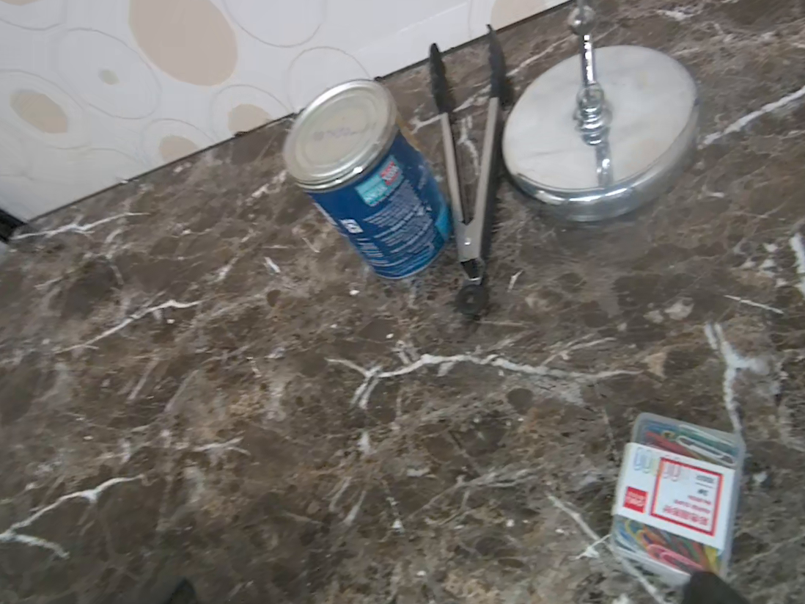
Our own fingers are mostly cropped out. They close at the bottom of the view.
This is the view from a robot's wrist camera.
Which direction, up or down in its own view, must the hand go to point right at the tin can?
up
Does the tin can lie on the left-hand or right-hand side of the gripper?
left
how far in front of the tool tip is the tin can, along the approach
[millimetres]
approx. 253 mm
